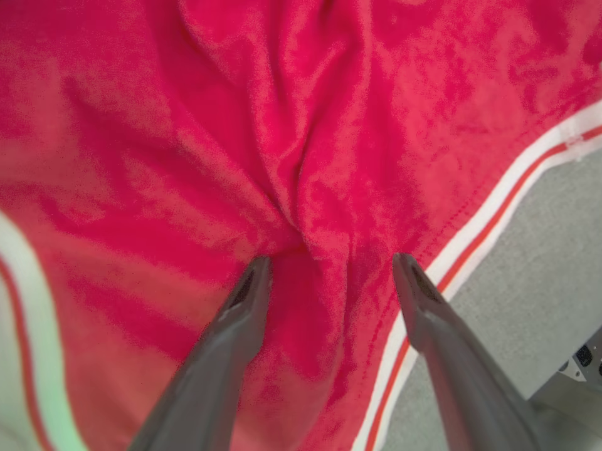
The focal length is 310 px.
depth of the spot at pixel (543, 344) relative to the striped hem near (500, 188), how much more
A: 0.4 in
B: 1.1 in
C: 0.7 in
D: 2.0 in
B
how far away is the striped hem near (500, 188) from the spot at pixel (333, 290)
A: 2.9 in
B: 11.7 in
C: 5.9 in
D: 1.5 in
A
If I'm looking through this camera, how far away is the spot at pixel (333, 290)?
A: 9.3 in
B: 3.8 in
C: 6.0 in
B
